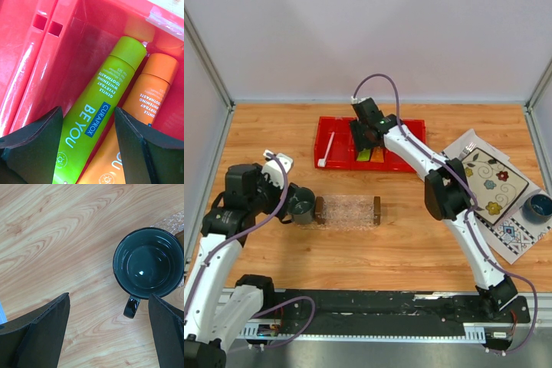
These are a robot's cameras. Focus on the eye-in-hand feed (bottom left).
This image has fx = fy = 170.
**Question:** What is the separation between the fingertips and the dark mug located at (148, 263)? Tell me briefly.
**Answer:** Looks like 6.3 in.

